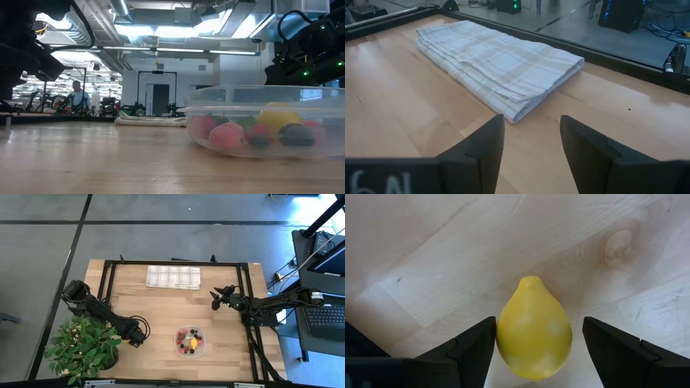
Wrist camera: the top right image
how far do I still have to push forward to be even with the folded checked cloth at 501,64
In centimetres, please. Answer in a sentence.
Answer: Along the gripper's pointing direction, the folded checked cloth at 501,64 lies ahead of the fingertips by 20cm.
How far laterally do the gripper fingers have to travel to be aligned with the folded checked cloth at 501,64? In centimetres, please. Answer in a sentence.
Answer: The lateral offset of the folded checked cloth at 501,64 from the gripper fingertips is 4cm to the left.
